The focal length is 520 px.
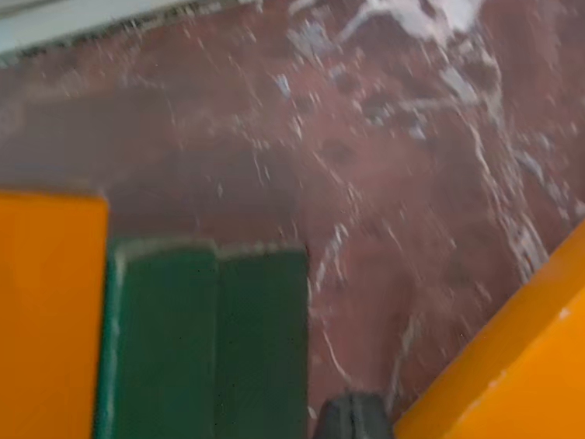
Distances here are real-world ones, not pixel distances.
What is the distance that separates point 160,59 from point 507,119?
17.1 cm

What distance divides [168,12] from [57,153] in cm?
9.1

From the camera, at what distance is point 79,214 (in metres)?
0.113

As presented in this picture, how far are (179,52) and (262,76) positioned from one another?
0.048m

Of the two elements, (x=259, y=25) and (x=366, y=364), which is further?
(x=259, y=25)

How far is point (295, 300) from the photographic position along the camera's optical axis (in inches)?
8.55

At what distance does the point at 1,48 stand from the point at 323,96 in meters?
0.220

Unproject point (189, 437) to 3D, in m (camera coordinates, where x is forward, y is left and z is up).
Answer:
(0.147, 0.025, -0.050)

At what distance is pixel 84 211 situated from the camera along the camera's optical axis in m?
0.114

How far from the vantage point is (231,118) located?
0.812 ft

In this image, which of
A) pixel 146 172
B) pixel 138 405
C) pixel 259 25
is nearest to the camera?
pixel 138 405

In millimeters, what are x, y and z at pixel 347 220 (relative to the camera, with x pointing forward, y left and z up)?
(225, -24, 1)

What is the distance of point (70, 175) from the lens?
285 mm

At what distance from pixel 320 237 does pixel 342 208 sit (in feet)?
0.050

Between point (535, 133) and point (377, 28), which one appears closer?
point (535, 133)

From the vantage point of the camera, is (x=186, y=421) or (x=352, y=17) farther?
(x=352, y=17)

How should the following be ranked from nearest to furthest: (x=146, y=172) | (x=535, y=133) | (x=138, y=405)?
(x=138, y=405) < (x=535, y=133) < (x=146, y=172)

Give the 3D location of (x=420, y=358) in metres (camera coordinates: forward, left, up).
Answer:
(0.213, -0.051, -0.049)

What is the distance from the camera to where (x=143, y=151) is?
267mm

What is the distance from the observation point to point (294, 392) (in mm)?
217

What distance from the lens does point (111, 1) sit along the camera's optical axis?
0.975 feet

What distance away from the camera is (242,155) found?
0.804 ft

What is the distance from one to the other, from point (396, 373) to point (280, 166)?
0.307 feet
